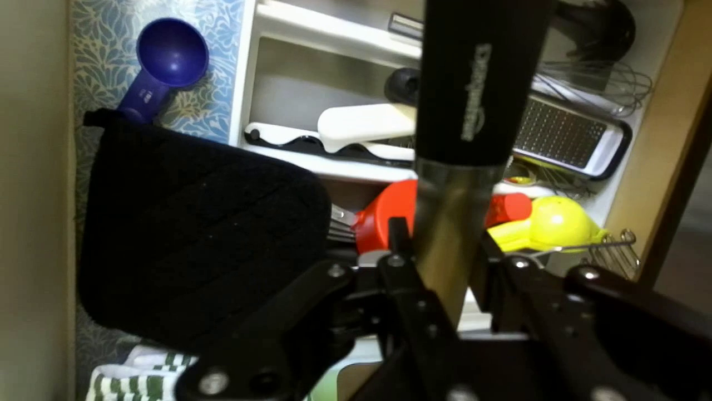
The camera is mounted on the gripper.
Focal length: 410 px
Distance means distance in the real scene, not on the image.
The distance from the point at (588, 348) to the point at (83, 46) is 0.341 meters.
distance from the point at (372, 162) to the point at (471, 31) is roughly 0.271 meters
Along the camera's viewing axis, the point at (471, 31) is 0.101 meters out.
The distance between the lens and the point at (115, 291) is 0.307 meters.
